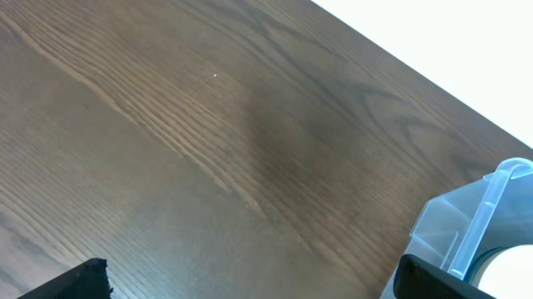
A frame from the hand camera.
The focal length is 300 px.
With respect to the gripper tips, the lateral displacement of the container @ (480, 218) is 0.23 meters to the right.
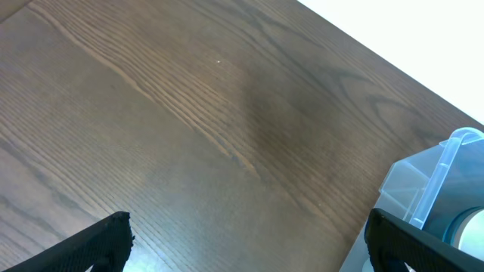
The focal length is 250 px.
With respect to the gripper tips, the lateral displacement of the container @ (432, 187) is 0.23 meters to the right.
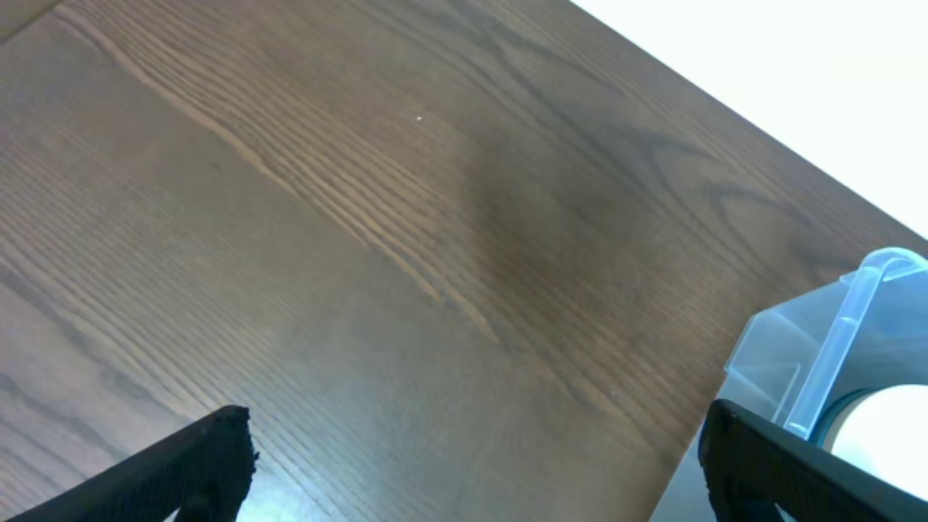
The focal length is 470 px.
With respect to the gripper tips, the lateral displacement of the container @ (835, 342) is 0.23 meters to the right.
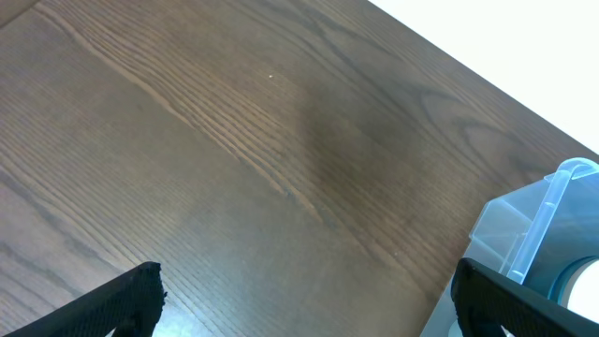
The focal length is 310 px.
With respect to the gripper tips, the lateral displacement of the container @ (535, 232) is 0.23 meters to the right.
